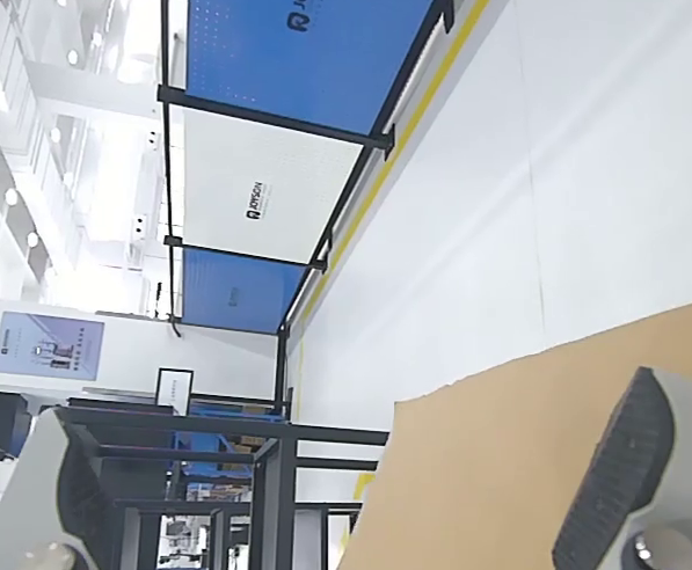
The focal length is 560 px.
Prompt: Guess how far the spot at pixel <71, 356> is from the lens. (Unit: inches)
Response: 145.9 inches

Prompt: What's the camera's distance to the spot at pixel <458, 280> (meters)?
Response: 2.048 meters

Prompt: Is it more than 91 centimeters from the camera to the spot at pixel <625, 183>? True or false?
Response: true

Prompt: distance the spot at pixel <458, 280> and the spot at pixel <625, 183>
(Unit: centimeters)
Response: 84.1 centimeters

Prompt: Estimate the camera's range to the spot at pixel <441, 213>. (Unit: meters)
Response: 2.278 meters

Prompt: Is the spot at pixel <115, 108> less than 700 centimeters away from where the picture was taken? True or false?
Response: true

